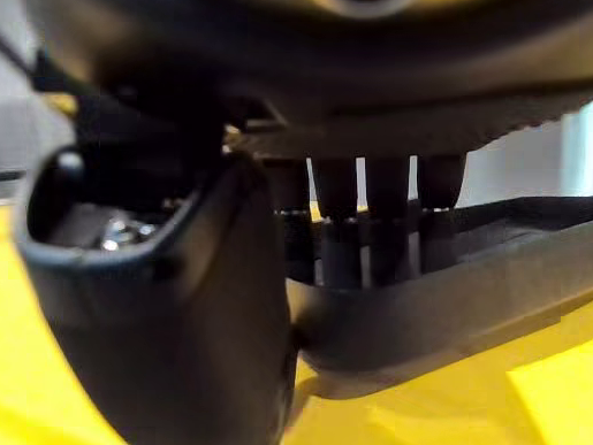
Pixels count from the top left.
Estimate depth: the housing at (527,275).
The housing at (527,275) appears at a camera distance of 11.5 centimeters.
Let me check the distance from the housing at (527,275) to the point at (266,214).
The real-world distance between the housing at (527,275) and the point at (266,214) is approximately 10.0 centimeters.
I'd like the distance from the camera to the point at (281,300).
The distance between the lens and the point at (281,300) is 8.2 centimeters.
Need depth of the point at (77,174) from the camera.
The estimated depth of the point at (77,174) from the camera is 6.4 centimeters.
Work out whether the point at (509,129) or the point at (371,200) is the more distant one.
Between the point at (509,129) and the point at (371,200), the one lying at greater depth is the point at (371,200).
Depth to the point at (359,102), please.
The distance from the camera to the point at (359,102) is 5.4 centimeters.
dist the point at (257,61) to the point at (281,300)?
In the real scene, the point at (257,61) and the point at (281,300) are separated by 5.2 centimeters, point to point.
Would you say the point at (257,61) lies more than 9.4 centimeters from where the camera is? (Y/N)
N.
